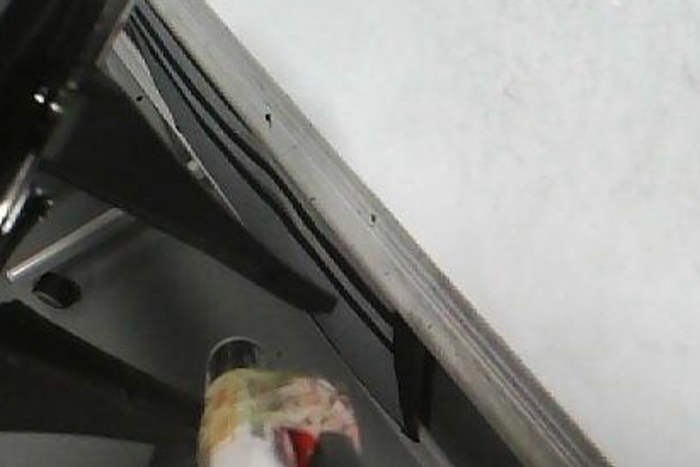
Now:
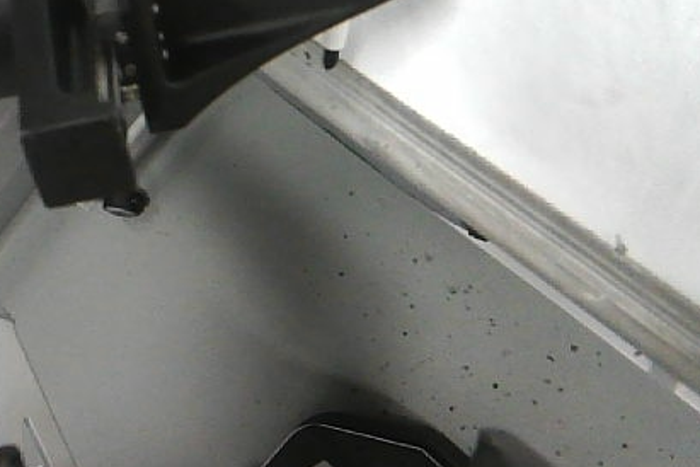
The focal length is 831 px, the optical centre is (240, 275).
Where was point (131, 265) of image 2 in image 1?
hidden
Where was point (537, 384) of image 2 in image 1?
out of view
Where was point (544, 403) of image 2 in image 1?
out of view
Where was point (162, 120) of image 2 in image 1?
moved
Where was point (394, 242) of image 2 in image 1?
hidden
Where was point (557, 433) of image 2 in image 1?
out of view
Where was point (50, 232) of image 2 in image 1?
out of view
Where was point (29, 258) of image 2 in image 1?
out of view
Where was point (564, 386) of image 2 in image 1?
out of view
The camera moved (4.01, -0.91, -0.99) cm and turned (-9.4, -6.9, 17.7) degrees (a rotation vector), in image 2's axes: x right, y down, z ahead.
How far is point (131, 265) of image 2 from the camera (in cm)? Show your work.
In image 1: hidden, so can't triangulate
Depth by eye ~ 136.1 cm
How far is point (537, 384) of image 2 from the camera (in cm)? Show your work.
In image 1: out of view, so can't triangulate
Depth by eye ~ 108.1 cm
